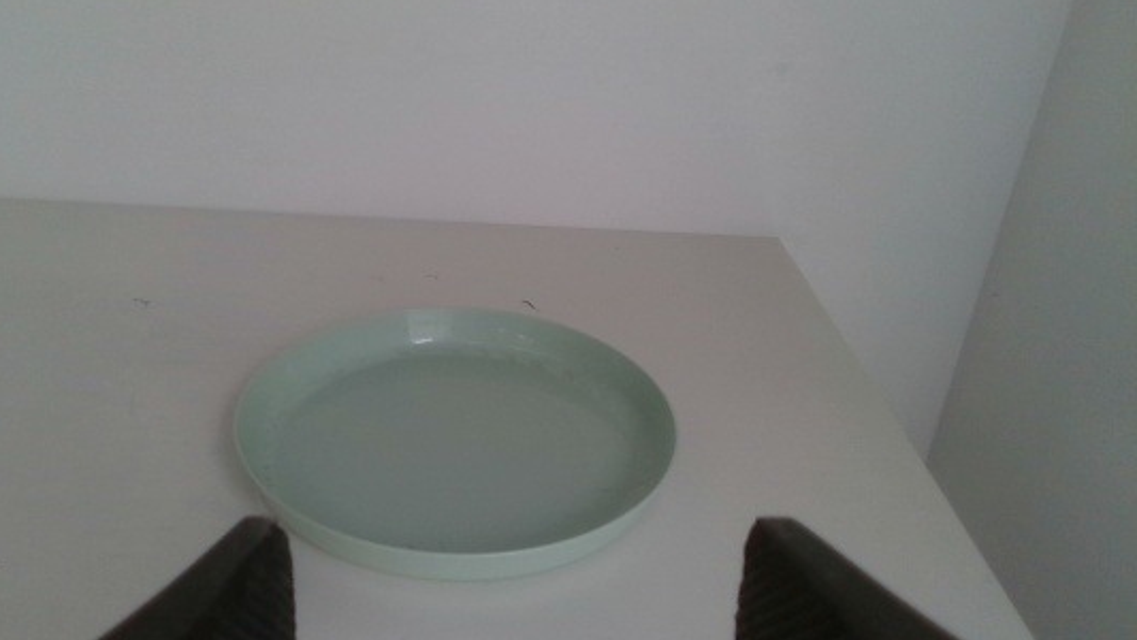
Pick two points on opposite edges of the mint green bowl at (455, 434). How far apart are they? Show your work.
Physical size ~ 18.0 cm
Opposite edges: (237, 444), (673, 444)
Size in pixels = 673 - 237 = 436 px
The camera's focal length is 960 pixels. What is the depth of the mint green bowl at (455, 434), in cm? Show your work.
Depth = focal length * physical size / size in pixels = 960 * 18.0 / 436 = 39.6 cm
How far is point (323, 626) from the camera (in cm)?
32.7
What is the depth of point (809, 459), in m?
0.427
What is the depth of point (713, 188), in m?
0.641
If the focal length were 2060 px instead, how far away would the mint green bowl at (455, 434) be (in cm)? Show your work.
Depth = focal length * physical size / size in pixels = 2060 * 18.0 / 436 = 85.0 cm
